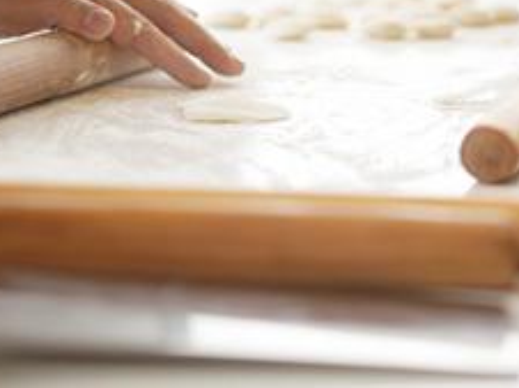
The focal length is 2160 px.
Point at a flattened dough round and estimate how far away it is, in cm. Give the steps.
Pixel: (233, 111)
Edge pixels: (182, 109), (288, 111)
Apparent span = √((288 - 182)² + (111 - 109)²) = 106 px
True span ≈ 7.4 cm
Distance from the camera = focal length · true span / apparent span = 2160 · 7.4 / 106 = 150.8 cm
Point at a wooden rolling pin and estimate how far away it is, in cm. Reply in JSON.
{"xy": [184, 237], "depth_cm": 113.5}
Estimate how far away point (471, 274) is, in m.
1.159
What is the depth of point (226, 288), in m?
1.136
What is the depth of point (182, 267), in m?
1.134
